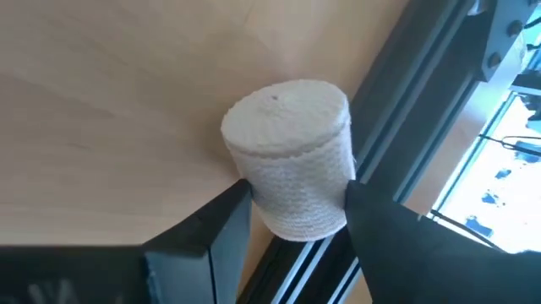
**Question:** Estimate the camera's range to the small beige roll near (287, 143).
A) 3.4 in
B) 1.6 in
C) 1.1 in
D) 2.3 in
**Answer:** A

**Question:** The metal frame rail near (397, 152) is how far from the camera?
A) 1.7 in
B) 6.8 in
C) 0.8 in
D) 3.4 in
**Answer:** B

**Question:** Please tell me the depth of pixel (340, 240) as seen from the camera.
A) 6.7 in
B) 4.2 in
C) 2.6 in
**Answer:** A

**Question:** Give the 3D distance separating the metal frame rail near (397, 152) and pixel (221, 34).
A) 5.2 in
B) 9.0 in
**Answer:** A

